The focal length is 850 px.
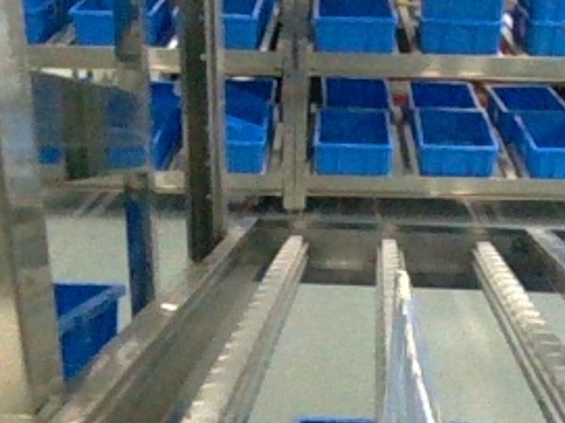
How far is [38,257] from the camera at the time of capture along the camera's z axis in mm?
561

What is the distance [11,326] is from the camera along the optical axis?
0.535 m

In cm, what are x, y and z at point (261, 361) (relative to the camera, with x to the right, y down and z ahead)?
(-1.9, 14.6, 81.5)

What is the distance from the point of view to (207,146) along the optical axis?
110.5 cm

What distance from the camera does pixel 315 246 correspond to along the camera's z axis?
1.297 meters

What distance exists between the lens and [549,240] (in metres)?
1.215

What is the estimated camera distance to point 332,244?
4.295 ft

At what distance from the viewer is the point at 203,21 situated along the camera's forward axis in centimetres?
107.1

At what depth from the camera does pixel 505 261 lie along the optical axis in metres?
1.227

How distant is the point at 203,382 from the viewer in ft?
2.454
